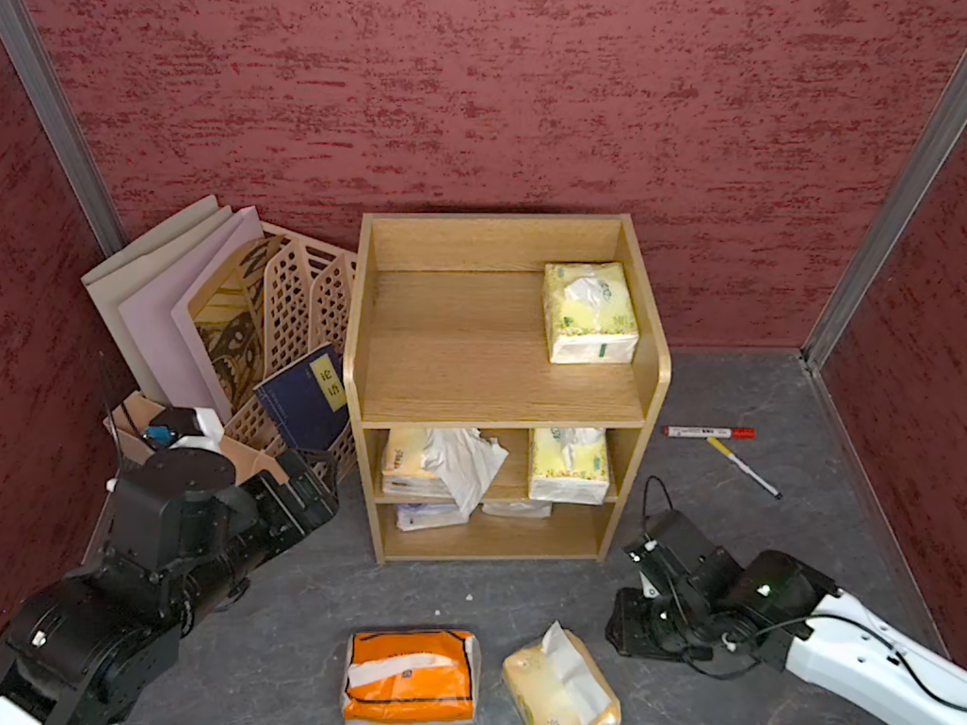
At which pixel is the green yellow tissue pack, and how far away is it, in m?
(591, 316), 0.748 m
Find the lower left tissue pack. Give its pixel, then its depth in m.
(461, 465), 0.806 m
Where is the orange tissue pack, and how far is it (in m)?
(390, 679), 0.789 m
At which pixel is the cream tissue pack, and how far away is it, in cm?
(561, 698), 79.7 cm
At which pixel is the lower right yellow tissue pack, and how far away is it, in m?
(569, 464), 0.793 m
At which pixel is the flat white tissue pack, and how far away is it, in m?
(407, 516), 0.947 m
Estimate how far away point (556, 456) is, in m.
0.80
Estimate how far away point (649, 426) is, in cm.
72.5
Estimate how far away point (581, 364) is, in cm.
76.8
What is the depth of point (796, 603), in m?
0.53
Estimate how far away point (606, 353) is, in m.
0.75
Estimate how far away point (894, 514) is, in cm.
106.5
